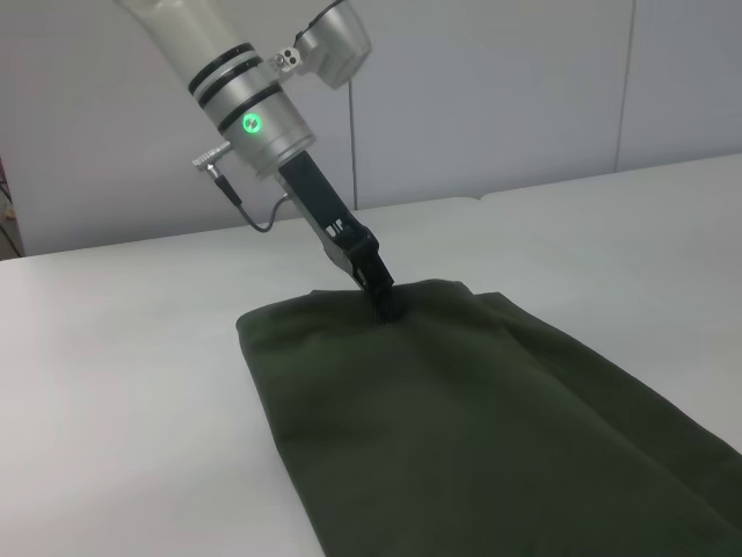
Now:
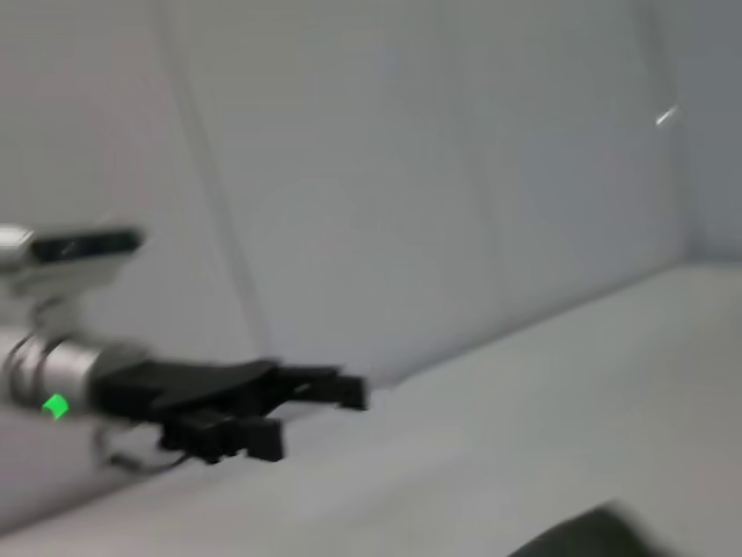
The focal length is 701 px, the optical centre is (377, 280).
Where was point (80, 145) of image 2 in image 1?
out of view
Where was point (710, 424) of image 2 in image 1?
out of view
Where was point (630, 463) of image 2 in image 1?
[710, 324]
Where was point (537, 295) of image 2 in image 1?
[663, 133]
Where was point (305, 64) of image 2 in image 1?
out of view
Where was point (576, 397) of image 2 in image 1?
[673, 247]
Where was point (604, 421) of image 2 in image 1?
[696, 278]
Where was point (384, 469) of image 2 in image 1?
[456, 268]
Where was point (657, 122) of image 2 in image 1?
out of view
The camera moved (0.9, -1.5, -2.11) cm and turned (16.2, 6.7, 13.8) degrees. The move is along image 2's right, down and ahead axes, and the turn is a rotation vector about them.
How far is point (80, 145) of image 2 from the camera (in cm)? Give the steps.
Match in image 1: out of view, so can't triangulate
Estimated depth ~ 78.0 cm
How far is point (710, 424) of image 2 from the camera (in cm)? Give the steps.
Match in image 1: out of view, so can't triangulate
Estimated depth ~ 63.9 cm
